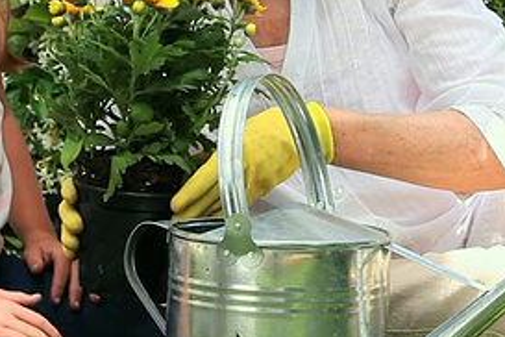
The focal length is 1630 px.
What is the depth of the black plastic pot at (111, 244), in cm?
208.8
